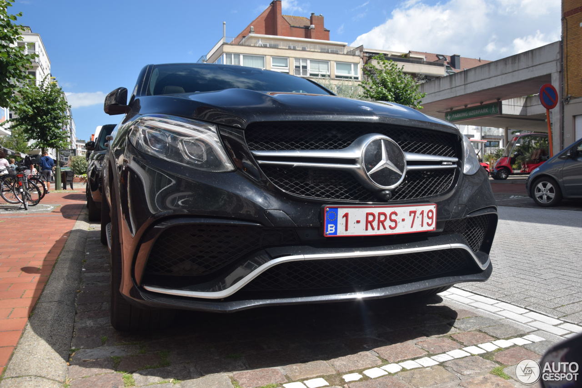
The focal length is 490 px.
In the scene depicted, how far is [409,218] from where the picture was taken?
2.24 metres

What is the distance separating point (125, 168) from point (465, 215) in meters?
1.64

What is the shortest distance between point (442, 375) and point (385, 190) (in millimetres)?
819

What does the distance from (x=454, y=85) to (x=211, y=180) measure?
22659mm

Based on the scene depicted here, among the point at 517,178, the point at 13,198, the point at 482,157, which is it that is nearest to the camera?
the point at 13,198

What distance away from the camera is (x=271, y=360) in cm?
225

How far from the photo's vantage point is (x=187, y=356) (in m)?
2.28

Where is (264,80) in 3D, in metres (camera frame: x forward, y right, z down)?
(3.67, -0.20, -0.84)

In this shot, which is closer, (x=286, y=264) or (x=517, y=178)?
(x=286, y=264)

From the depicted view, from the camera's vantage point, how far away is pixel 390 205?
221 centimetres

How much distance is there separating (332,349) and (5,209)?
1038 centimetres

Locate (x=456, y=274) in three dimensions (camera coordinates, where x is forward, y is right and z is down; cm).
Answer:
(250, 84, 41)

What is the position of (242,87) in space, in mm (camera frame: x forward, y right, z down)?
(3363, -332, -723)

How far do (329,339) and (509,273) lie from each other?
7.38ft

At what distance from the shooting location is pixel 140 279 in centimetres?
204

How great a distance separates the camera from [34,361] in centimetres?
216

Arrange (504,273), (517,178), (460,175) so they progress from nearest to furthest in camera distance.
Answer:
(460,175) < (504,273) < (517,178)

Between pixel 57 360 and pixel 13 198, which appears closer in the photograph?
pixel 57 360

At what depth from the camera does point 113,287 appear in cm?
234

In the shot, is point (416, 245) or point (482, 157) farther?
point (482, 157)

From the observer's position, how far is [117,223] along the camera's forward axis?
228 centimetres

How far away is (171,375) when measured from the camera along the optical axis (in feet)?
6.81

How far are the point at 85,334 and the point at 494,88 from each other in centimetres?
2140
